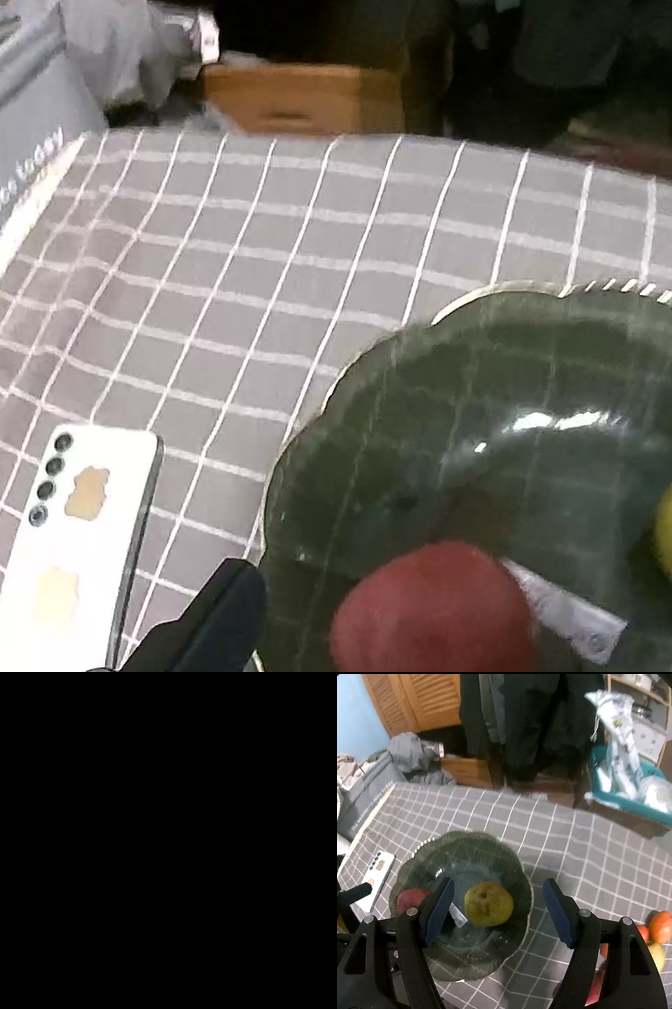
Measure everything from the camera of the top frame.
Q: How far is the red apple at (434, 643) from where the picture was taken? Use a full sentence.
A: The estimated depth of the red apple at (434, 643) from the camera is 0.149m.
Q: Estimate the true distance between the surface at (539, 549) and the red apple at (434, 643). Use a full sentence.
A: Taking depth into account, the surface at (539, 549) and the red apple at (434, 643) are 0.088m apart.
Q: i need the depth for the surface at (522, 539)
Use a full sentence.
A: Measured from the camera, the surface at (522, 539) is 0.220m away.
Q: distance camera the surface at (43, 361)
Use a full sentence.
A: The surface at (43, 361) is at a depth of 0.327m.
Q: How far is the surface at (65, 536) located from the surface at (397, 356)? Use a full sentence.
A: The vector from the surface at (65, 536) to the surface at (397, 356) has a length of 0.188m.
Q: How far is the surface at (43, 361) away from the surface at (522, 539)? Use a full sentence.
A: A string stretched from the surface at (43, 361) to the surface at (522, 539) would measure 0.297m.
Q: what's the real distance the surface at (167, 91) to the surface at (658, 155)
Use a full sentence.
A: The segment joining the surface at (167, 91) and the surface at (658, 155) has a length of 0.662m.
Q: Which is farther out, the surface at (65, 536) or the surface at (539, 549)? Use a full sentence.
A: Between the surface at (65, 536) and the surface at (539, 549), the more distant from the lens is the surface at (65, 536).
